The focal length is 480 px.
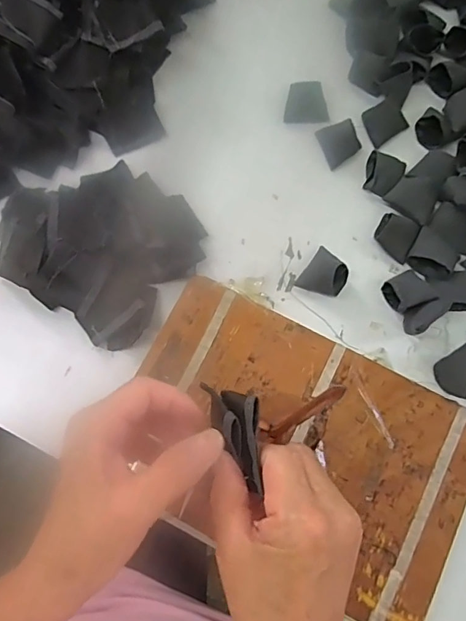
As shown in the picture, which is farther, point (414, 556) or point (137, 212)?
point (137, 212)

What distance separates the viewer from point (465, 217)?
1.378ft

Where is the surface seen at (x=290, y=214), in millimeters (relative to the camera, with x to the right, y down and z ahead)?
(54, -90, 445)

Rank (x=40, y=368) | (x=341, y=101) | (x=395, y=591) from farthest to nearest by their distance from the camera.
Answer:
(x=341, y=101), (x=40, y=368), (x=395, y=591)

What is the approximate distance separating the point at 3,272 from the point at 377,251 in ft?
1.081

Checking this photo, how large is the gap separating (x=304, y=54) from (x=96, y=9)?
20.7cm

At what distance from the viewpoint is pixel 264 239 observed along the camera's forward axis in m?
0.435

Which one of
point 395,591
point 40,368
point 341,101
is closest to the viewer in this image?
point 395,591

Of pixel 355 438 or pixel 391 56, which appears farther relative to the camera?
pixel 391 56

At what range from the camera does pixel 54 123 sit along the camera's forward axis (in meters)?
0.435

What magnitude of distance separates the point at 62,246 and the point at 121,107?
152 mm

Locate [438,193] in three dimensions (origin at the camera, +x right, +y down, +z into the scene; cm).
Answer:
(18.6, -10.6, 43.1)

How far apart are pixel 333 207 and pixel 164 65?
0.228 meters

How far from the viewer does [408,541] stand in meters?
0.359

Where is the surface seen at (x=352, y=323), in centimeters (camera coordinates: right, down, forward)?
(10.4, 1.1, 41.6)

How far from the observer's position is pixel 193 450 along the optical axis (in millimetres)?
231

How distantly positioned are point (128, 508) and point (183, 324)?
0.202 meters

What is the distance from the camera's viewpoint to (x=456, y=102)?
1.475ft

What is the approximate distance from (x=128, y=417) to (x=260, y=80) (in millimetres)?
384

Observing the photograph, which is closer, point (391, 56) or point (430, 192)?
point (430, 192)

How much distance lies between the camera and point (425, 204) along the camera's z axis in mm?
423

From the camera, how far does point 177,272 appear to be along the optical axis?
0.409m

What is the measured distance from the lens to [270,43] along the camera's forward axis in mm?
495
